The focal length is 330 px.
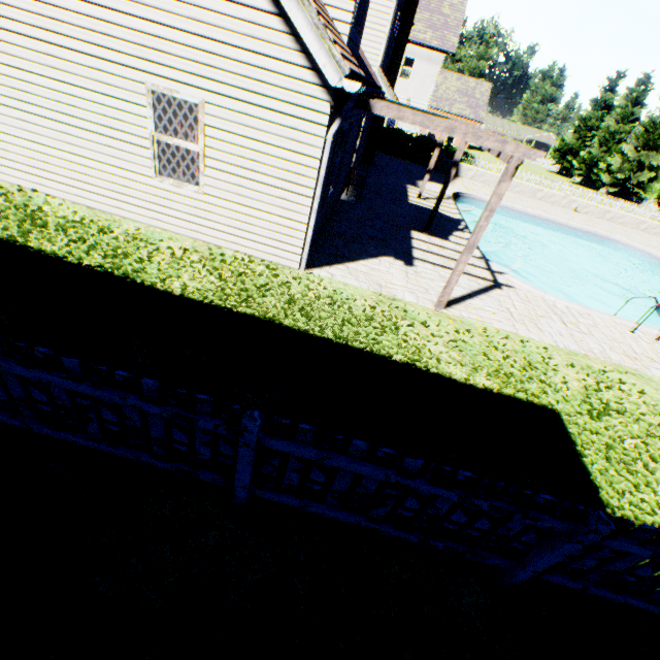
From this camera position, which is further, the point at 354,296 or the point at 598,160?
the point at 598,160

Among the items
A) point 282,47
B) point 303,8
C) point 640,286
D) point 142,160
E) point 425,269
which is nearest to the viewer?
point 303,8

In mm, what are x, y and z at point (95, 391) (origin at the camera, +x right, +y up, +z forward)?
(-1805, -472, 2539)

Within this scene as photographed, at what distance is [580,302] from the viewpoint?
54.4 ft

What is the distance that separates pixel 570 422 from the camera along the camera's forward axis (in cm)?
527

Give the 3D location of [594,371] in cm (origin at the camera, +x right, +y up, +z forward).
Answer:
(534, -84, 666)

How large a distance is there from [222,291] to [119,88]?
152 inches

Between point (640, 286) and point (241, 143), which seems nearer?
point (241, 143)

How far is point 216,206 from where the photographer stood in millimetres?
6520

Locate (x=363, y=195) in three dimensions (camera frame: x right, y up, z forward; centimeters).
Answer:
(133, 535, 1312)

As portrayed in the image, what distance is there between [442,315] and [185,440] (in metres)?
5.79

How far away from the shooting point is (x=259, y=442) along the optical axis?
2568mm

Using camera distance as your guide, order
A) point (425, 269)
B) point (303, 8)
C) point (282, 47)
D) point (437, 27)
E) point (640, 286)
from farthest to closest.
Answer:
point (437, 27) → point (640, 286) → point (425, 269) → point (282, 47) → point (303, 8)

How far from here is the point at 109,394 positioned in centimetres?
253

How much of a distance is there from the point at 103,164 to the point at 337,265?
5048 mm

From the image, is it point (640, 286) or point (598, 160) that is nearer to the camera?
point (640, 286)

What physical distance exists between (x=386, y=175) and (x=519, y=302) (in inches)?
461

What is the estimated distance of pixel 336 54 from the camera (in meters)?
4.48

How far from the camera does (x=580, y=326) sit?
8188 mm

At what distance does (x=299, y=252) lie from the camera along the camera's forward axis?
677 centimetres

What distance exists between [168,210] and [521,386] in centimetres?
752

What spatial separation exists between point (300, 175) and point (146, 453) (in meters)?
4.99

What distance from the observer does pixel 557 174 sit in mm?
48125
